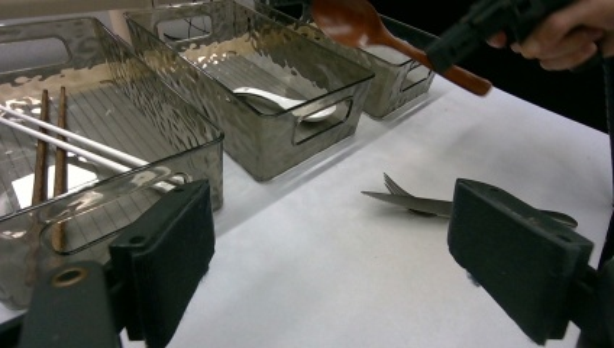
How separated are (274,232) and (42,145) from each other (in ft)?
0.739

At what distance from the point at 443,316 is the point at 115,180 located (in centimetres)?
23.9

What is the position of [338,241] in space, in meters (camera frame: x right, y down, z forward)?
(0.026, 0.056, 0.265)

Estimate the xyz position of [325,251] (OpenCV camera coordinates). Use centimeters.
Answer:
(1.5, 6.3, 25.6)

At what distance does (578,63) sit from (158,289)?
36.9cm

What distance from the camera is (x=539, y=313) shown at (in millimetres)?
66

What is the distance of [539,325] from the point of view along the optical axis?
0.066m

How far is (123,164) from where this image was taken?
0.285 meters

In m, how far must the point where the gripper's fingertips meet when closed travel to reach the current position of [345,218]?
0.176

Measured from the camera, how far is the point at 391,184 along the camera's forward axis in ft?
0.995

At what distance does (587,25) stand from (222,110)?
31.7 centimetres

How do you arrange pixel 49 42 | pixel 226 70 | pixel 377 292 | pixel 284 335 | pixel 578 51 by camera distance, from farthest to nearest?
pixel 226 70 → pixel 49 42 → pixel 578 51 → pixel 377 292 → pixel 284 335

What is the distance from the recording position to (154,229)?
6.9 cm

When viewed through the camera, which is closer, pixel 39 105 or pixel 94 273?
pixel 94 273

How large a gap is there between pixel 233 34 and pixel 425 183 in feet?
1.149

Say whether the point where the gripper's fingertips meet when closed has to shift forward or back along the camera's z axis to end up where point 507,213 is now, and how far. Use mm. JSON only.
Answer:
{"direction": "back", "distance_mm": 41}

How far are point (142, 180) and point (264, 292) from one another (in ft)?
0.365

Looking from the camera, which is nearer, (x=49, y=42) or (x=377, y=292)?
(x=377, y=292)

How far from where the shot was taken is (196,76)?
0.974 feet

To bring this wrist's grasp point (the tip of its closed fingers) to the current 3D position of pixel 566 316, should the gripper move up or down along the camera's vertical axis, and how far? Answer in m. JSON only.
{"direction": "down", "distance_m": 0.022}

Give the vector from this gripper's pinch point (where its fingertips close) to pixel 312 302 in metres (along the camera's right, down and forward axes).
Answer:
(-0.006, 0.084, 0.110)

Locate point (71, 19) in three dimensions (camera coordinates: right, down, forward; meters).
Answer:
(-0.246, -0.162, 0.326)

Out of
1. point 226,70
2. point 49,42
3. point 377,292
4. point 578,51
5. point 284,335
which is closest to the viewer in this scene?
point 284,335

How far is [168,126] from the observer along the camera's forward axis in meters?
0.297

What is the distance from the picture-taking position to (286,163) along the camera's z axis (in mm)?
305

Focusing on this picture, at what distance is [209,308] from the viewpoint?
8.28 inches
